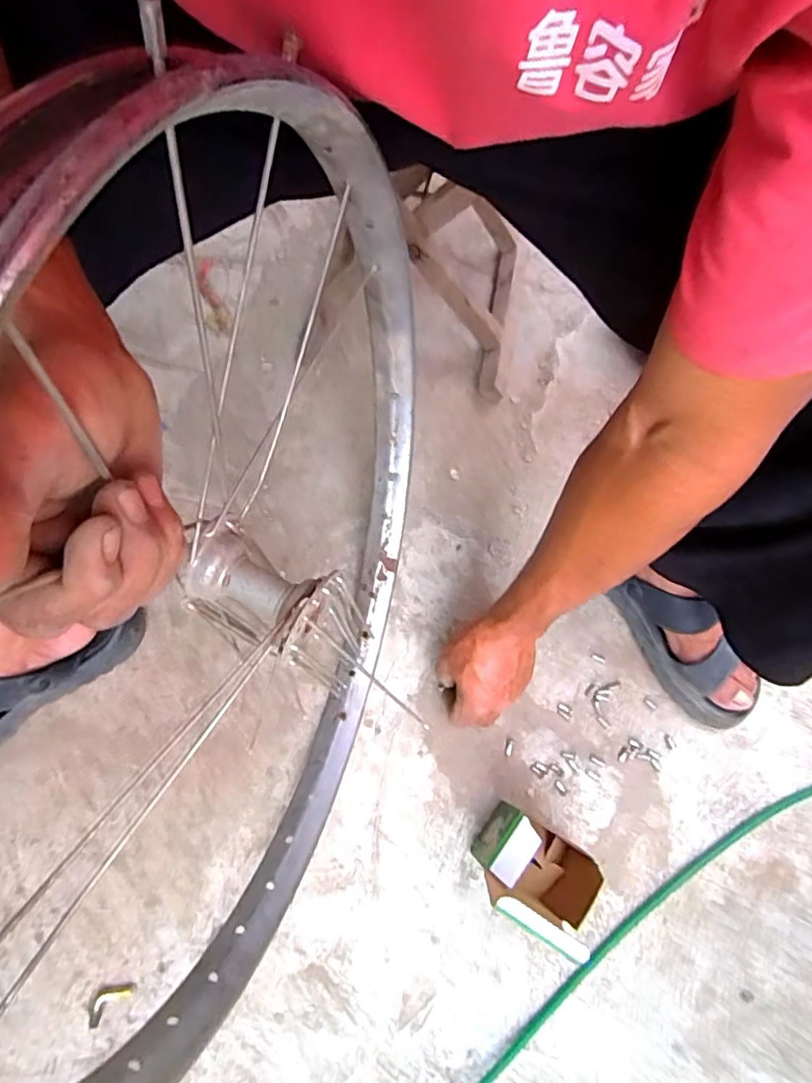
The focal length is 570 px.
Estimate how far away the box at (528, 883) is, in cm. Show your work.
Endpoints: (498, 802), (585, 962)
True size ≈ 16.6 cm
Size in the image = √((585 − 498)² + (962 − 802)²) = 182 px
Distance from the camera = focal length × true size / size in the image = 570 × 16.6 / 182 = 52.0 cm
